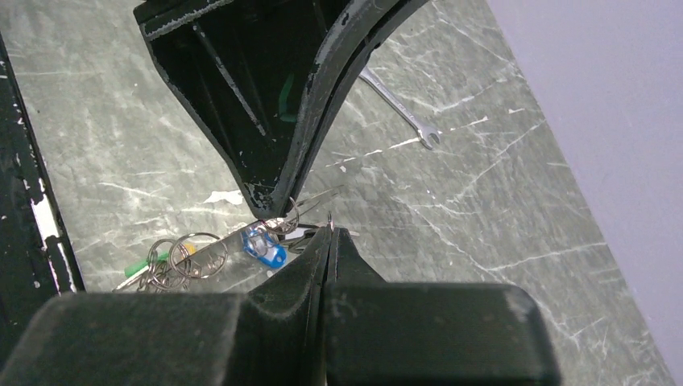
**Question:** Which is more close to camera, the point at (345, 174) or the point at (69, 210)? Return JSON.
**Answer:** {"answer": "point at (69, 210)"}

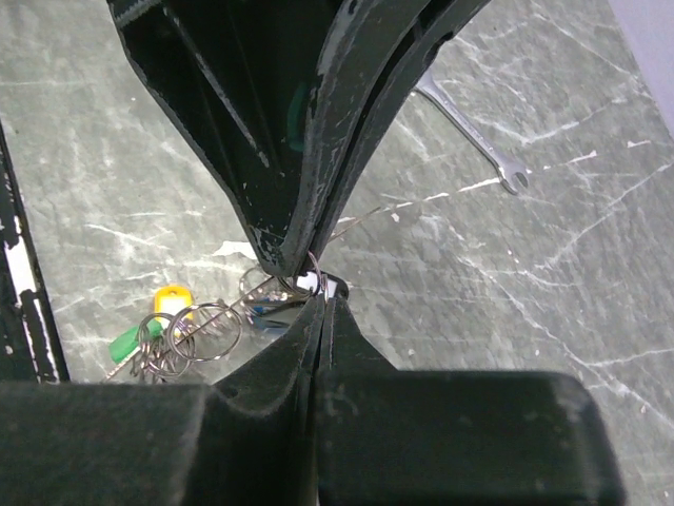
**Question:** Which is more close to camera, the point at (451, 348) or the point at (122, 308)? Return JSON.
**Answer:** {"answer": "point at (122, 308)"}

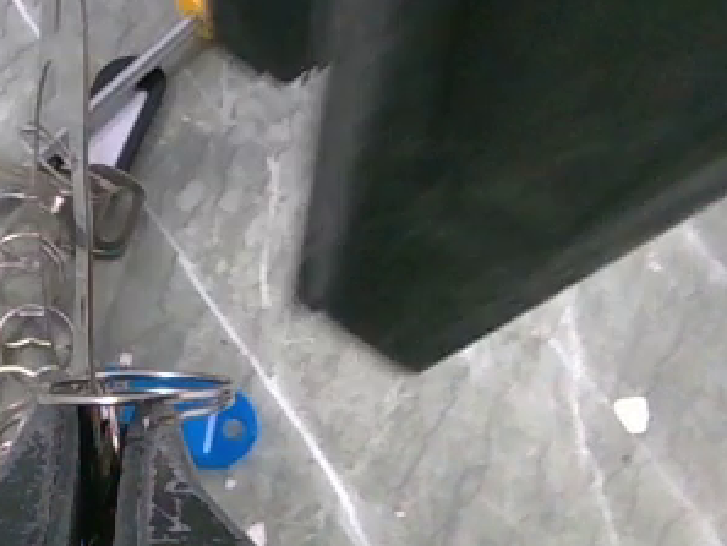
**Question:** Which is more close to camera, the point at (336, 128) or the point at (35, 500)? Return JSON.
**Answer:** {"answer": "point at (336, 128)"}

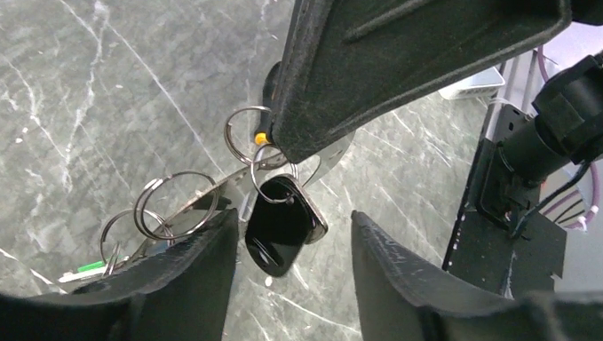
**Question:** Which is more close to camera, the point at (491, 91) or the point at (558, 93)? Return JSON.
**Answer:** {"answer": "point at (558, 93)"}

